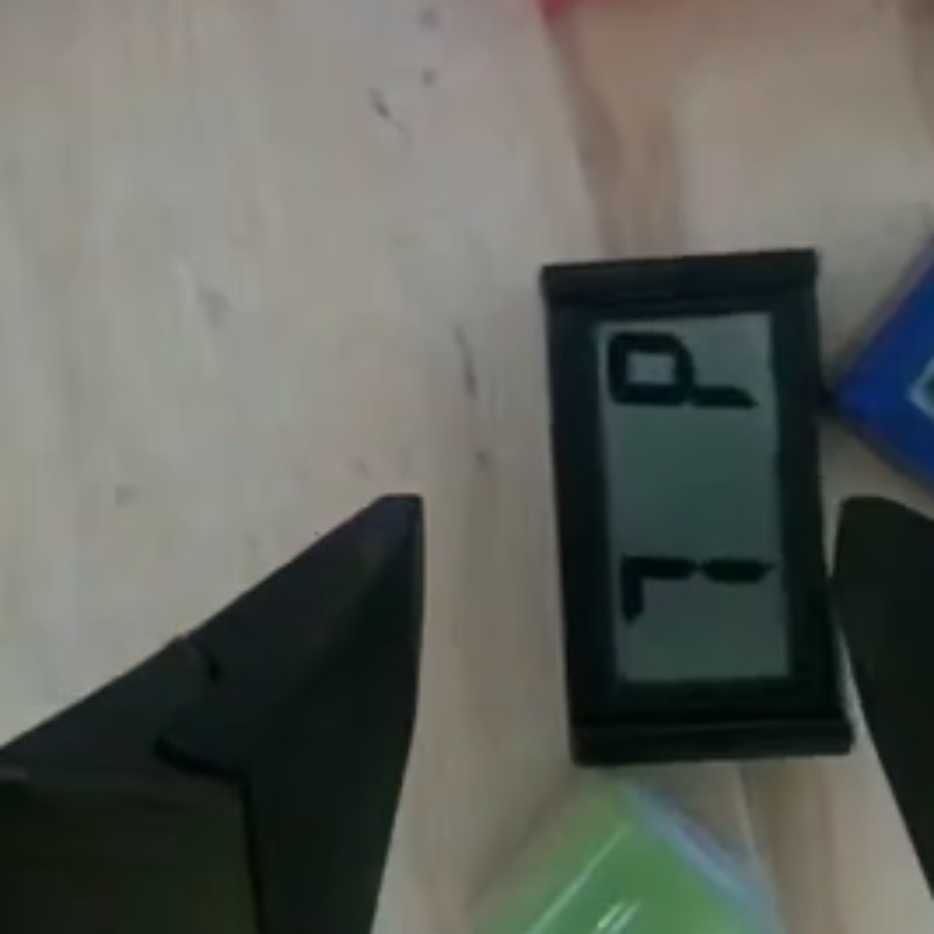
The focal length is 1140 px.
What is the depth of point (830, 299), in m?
0.151
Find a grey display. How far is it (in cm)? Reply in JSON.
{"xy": [690, 397], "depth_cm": 13.9}
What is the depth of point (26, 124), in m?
0.162
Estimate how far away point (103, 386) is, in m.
0.159
